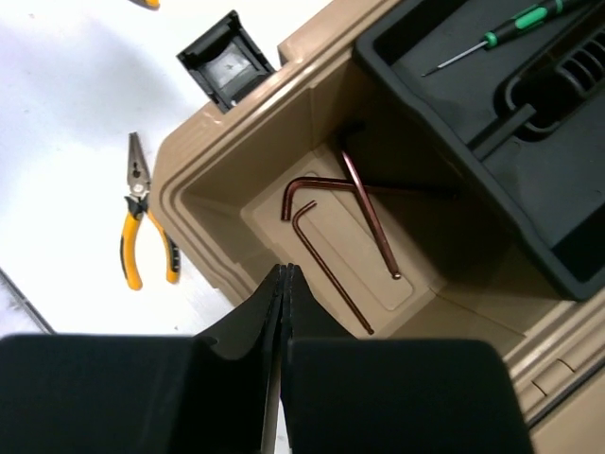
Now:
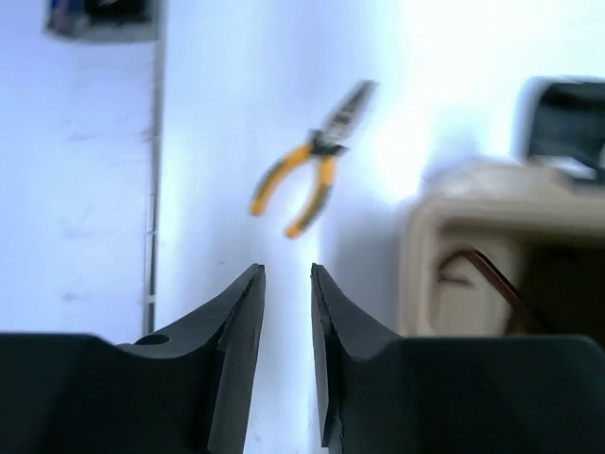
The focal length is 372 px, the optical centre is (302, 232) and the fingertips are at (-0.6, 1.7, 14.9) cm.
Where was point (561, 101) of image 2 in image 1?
[193, 62]
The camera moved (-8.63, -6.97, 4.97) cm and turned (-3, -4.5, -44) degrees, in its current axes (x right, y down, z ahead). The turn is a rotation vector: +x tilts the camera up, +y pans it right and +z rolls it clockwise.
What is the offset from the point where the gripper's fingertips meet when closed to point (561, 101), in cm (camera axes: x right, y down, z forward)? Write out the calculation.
In image 1: (193, 62)
Lens distortion: small
Corrected for the turn = (193, 62) rotated by (3, 4.5, 44) degrees = (377, 22)
Shift in x = 377 - 561 = -184 px
Pixels from centre = 377 - 302 = 75 px
Depth = (focal length × move right - pixels from centre × move ahead) / shift = (372 × (-8.63) - 75 × 4.97) / (-184) = (-3210.36 - 372.75) / (-184) = -3583.11 / (-184) = 19.5 cm
Right of the camera ≈ 13.8 cm
Down from the camera ≈ -7.0 cm
Offset = (right, down, depth) - fingertips = (13.8, -7.0, 19.5) - (-0.6, 1.7, 14.9) = (14.4, -8.7, 4.6) cm
If I closed now, would that point be between the fingertips? no
